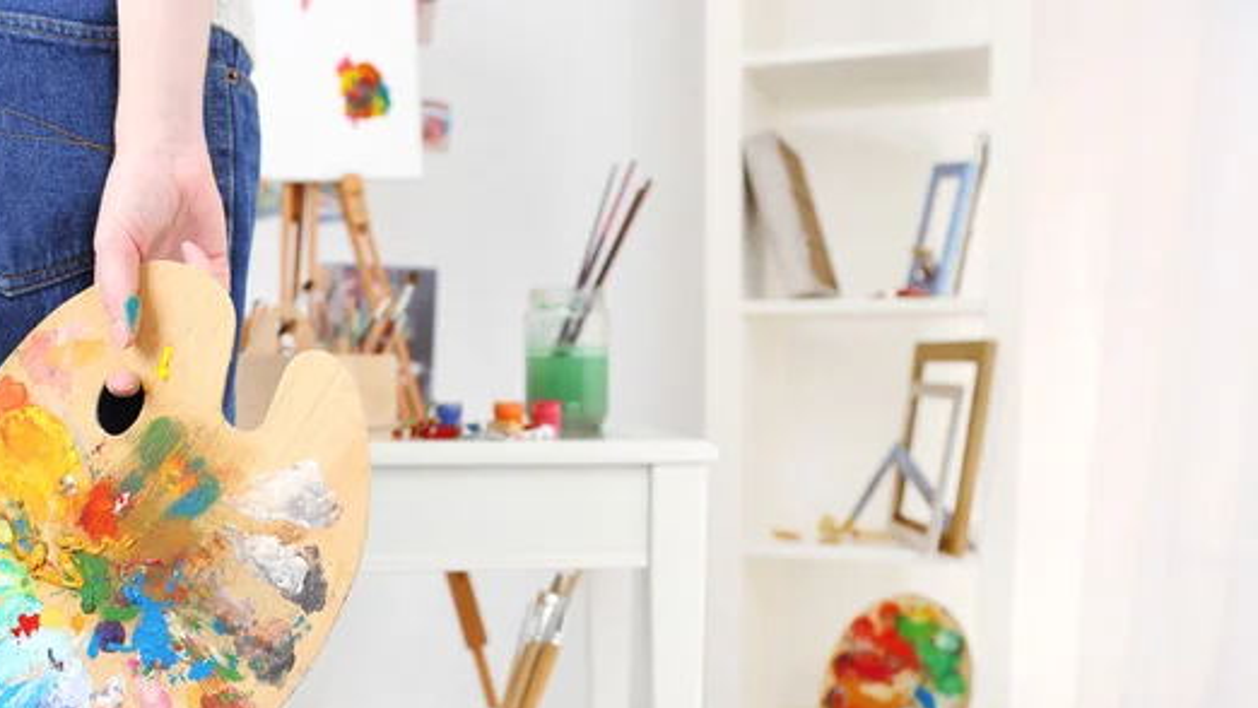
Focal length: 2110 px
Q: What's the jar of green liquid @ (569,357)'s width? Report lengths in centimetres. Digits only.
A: 9.1
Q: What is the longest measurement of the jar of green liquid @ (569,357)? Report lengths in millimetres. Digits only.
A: 165
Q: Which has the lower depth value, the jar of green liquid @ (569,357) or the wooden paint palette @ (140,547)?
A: wooden paint palette
